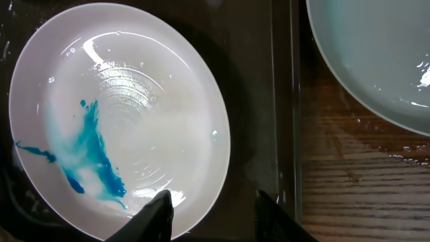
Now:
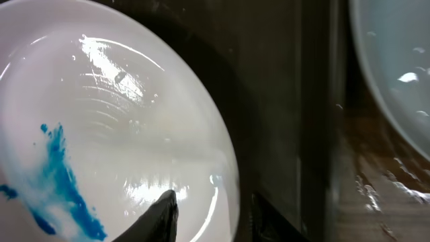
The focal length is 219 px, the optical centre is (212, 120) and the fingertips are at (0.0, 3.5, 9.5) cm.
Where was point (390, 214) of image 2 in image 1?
[352, 162]
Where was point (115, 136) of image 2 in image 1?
[139, 109]
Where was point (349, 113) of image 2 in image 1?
[313, 83]
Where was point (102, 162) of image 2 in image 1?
[129, 130]
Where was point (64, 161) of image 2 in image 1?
[97, 129]
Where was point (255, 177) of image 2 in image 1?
[244, 141]
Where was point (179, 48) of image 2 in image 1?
[189, 41]
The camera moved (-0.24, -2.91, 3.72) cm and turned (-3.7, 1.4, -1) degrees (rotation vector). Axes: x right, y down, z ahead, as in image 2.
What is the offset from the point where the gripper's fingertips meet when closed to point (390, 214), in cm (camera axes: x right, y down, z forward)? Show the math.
In image 1: (352, 162)
Lens distortion: small
Without the rotation = (352, 162) rotated by (3.7, -1.4, 1) degrees = (343, 149)
Shift in y = 149 - 214 = -65 px
Pixels from centre = 149 - 120 = 29 px
Depth = (focal length * move down - pixels from centre * move ahead) / shift = (219 * (-2.91) - 29 * 3.72) / (-65) = (-637.29 - 107.88) / (-65) = -745.17 / (-65) = 11.5 cm
Right of the camera = (x - centre x) * depth / focal length = (390 - 212) * 11.5 / 219 = 9.3 cm
Down from the camera = (y - centre y) * depth / focal length = (214 - 120) * 11.5 / 219 = 4.9 cm
Offset = (right, down, depth) - fingertips = (9.3, 4.9, 11.5) - (0.0, 3.5, 9.5) = (9.3, 1.4, 2.0) cm
If I closed now, would that point be between the fingertips? no
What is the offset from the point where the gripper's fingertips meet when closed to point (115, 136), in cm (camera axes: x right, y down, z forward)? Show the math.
In image 1: (139, 109)
Lens distortion: small
Without the rotation = (139, 109) rotated by (3.7, -1.4, 1) degrees = (133, 93)
Shift in y = 93 - 136 = -43 px
Pixels from centre = 93 - 120 = -27 px
Depth = (focal length * move down - pixels from centre * move ahead) / shift = (219 * (-2.91) - (-27) * 3.72) / (-43) = (-637.29 - (-100.44)) / (-43) = -536.85 / (-43) = 12.5 cm
Right of the camera = (x - centre x) * depth / focal length = (115 - 212) * 12.5 / 219 = -5.5 cm
Down from the camera = (y - centre y) * depth / focal length = (136 - 120) * 12.5 / 219 = 0.9 cm
Offset = (right, down, depth) - fingertips = (-5.5, 0.9, 12.5) - (0.0, 3.5, 9.5) = (-5.5, -2.6, 3.0) cm
If I closed now, would that point be between the fingertips? no
